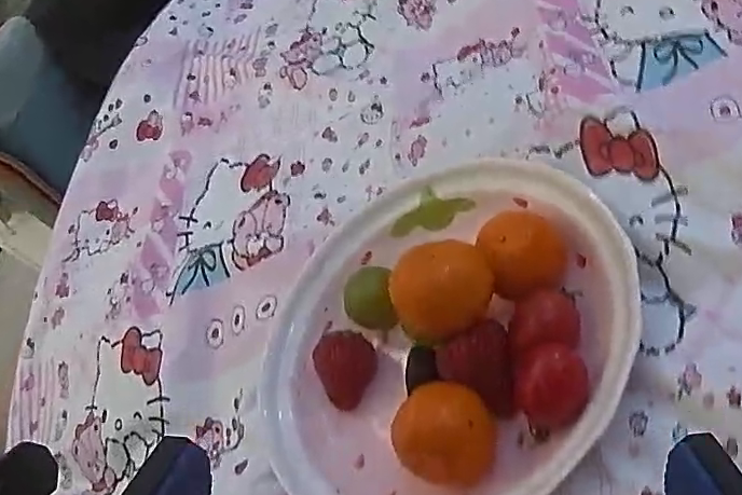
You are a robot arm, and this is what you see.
If a sorter got both items wrong, which would it have put in the 'small' bin: the orange near [442, 431] or the plate near [334, 461]?
the plate
Would a sleeve tailored to the plate near [334, 461] be too loose on the strawberry near [346, 363]?
yes
